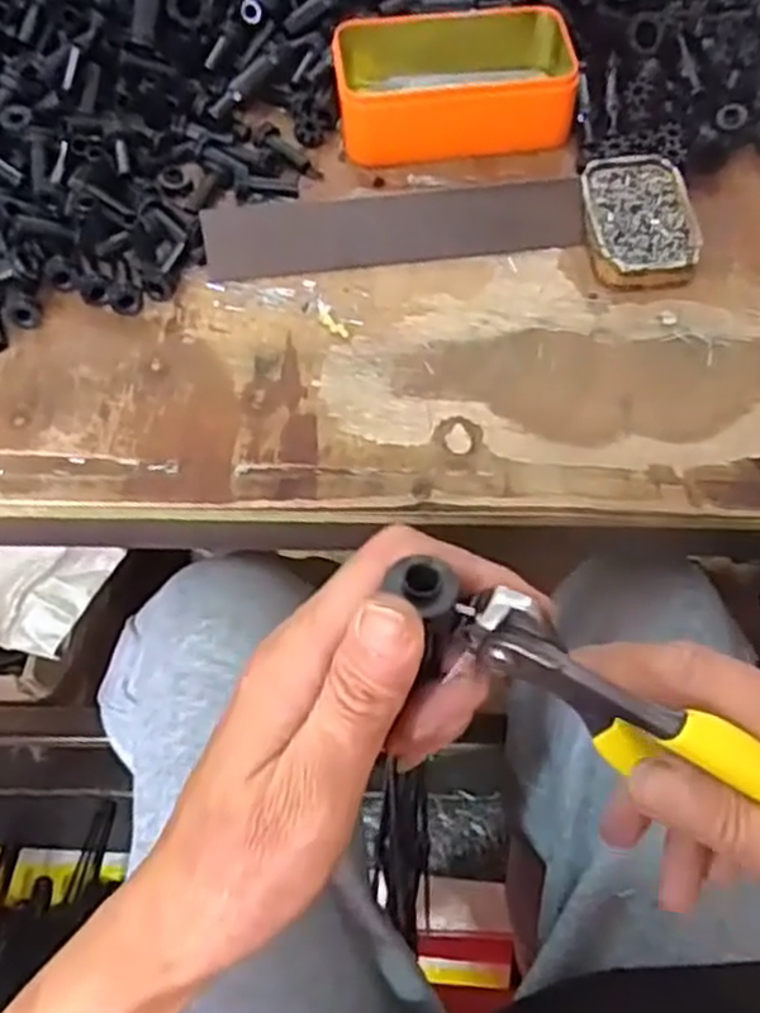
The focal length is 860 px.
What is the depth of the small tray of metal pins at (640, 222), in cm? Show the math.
Edges: (640, 155), (640, 288)
True span ≈ 7.8 cm
Apparent span = 288 - 155 = 133 px
Depth = focal length * true span / apparent span = 860 * 7.8 / 133 = 50.4 cm
